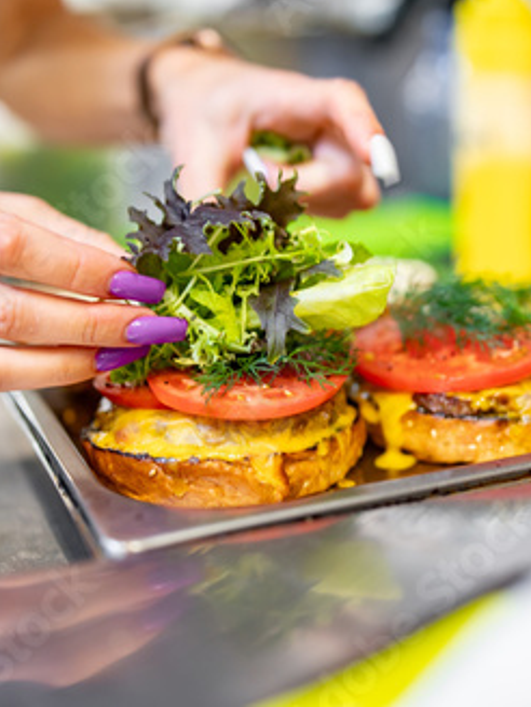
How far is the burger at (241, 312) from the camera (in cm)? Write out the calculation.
Edges: (239, 184), (239, 508)
Actual size ≈ 11.7 cm
Size in the image = 508 - 184 = 324 px
Focal length ≈ 1190 px
Distance from the camera = focal length · actual size / size in the image = 1190 · 11.7 / 324 = 43.0 cm
